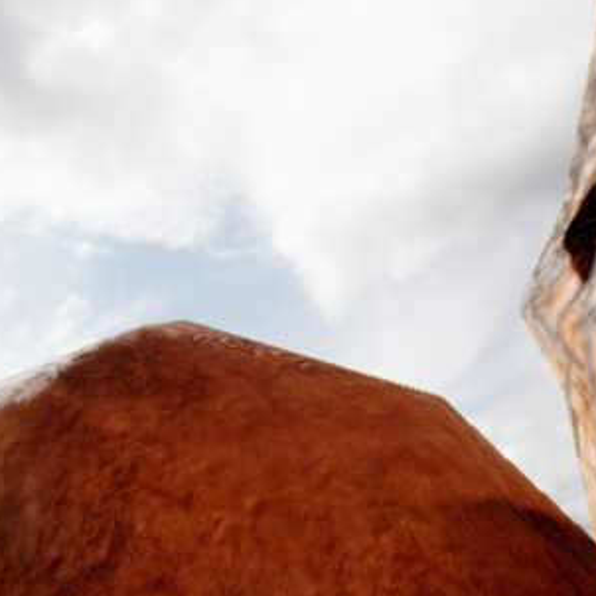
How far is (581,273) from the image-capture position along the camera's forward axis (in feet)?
35.5

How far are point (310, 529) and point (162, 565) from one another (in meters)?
0.44

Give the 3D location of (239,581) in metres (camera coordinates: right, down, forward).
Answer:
(-0.16, 0.78, 1.79)

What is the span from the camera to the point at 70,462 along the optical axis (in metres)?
2.16

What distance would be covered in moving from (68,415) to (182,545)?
703 millimetres

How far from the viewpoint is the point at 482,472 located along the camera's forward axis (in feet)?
7.02

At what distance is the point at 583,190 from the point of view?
515 inches

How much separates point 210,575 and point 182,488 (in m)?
0.30

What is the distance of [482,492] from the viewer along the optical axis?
200 centimetres

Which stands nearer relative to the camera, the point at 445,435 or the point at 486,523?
the point at 486,523

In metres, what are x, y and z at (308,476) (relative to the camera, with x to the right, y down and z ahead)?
(0.03, 0.55, 2.00)

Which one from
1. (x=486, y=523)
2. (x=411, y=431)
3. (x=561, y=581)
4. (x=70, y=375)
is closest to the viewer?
(x=561, y=581)

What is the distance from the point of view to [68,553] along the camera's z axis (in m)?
1.96

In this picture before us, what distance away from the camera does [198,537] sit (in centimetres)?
189

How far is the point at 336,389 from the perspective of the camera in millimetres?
2499

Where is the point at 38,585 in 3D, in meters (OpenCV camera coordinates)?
(-0.77, 0.85, 1.92)

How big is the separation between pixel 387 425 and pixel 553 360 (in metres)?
10.2

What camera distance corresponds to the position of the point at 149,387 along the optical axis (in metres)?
2.38

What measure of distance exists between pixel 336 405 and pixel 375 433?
0.70 feet

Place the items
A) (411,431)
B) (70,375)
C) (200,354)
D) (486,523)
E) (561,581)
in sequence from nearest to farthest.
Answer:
(561,581) → (486,523) → (411,431) → (70,375) → (200,354)

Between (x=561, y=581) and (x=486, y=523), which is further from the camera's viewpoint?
(x=486, y=523)

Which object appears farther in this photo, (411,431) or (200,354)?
(200,354)

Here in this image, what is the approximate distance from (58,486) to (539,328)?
1113 cm
